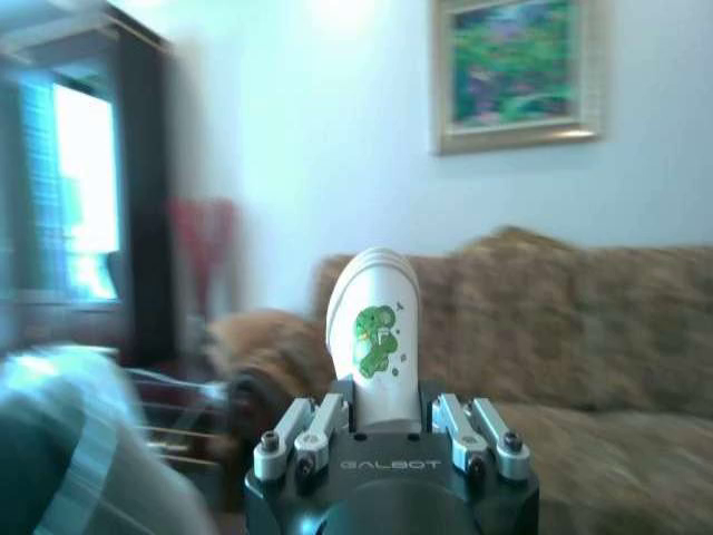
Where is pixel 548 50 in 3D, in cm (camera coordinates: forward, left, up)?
(178.3, -94.3, 82.9)

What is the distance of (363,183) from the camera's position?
6.901ft

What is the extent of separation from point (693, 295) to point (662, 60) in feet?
2.815

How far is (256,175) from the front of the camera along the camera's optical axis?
7.592ft

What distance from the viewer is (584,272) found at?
1.554m

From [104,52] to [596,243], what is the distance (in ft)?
9.162

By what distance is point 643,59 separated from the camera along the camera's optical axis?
168.5 centimetres

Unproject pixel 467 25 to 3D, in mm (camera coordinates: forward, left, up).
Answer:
(1881, -567, 973)

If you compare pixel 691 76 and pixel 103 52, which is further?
pixel 103 52

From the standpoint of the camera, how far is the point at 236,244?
237.1cm

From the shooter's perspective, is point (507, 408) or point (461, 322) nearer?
point (507, 408)

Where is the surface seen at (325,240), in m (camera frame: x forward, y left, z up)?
(2.180, 0.199, 0.150)

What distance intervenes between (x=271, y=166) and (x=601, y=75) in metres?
1.817

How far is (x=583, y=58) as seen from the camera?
1737 millimetres

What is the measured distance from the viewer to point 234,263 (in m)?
2.380

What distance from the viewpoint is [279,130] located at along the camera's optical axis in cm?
225.5

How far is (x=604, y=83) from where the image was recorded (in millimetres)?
1732

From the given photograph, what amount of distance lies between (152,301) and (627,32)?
283.9 cm

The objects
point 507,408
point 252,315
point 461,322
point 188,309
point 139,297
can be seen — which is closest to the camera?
point 507,408

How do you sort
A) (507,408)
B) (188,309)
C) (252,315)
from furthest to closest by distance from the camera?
(188,309), (252,315), (507,408)

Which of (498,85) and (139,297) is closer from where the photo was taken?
(498,85)

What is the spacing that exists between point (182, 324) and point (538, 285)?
2244 millimetres

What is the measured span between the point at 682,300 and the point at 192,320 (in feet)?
8.683
